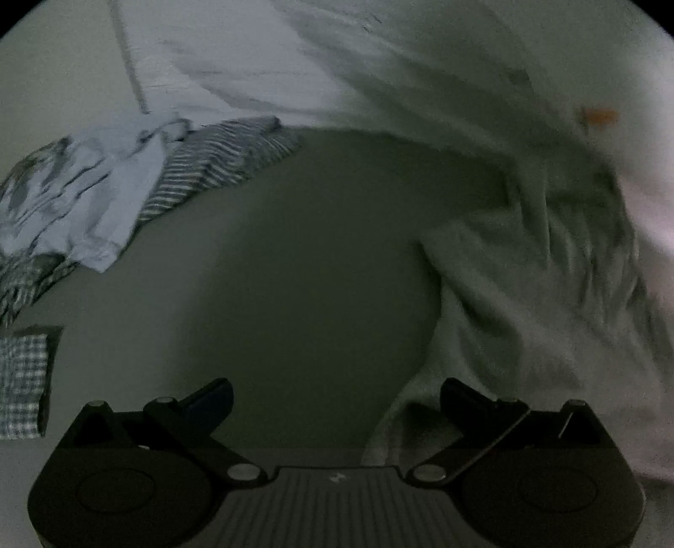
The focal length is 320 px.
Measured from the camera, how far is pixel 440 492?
5.2 cm

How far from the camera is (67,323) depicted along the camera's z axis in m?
0.212

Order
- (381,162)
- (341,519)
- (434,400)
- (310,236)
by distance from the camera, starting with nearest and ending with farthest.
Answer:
(341,519)
(434,400)
(310,236)
(381,162)

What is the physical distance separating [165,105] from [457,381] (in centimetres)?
62.2

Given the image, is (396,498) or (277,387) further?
(277,387)

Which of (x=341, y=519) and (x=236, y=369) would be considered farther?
(x=236, y=369)

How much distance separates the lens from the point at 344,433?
171 millimetres

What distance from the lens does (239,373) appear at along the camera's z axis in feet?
0.635

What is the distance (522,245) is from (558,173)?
0.178m

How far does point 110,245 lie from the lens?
0.255 meters

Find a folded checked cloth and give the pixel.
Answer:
[21, 380]

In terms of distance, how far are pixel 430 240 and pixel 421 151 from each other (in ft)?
0.740

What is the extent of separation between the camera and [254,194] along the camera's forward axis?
31.9 centimetres

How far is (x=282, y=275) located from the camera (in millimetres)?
245

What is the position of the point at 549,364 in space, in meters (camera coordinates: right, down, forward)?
(0.140, 0.039, 0.168)

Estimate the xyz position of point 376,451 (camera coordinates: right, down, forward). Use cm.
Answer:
(2.1, 7.5, 14.7)

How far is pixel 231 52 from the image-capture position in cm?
36.4

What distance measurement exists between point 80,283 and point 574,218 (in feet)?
1.894
